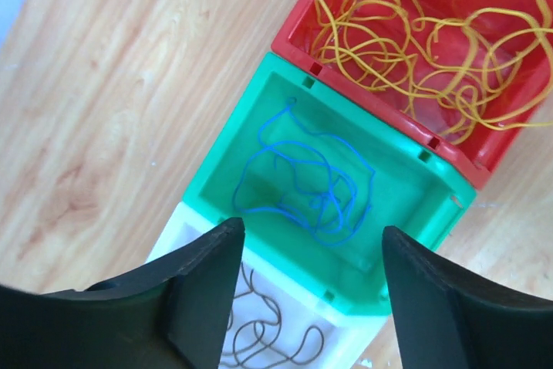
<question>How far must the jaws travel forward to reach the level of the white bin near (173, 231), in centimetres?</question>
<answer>About 5 centimetres along the axis.</answer>
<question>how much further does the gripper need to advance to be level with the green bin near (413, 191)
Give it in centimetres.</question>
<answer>Around 10 centimetres to go.</answer>
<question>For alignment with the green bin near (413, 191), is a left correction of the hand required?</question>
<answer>no</answer>
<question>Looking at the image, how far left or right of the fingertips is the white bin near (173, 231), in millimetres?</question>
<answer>101 millimetres left or so.</answer>
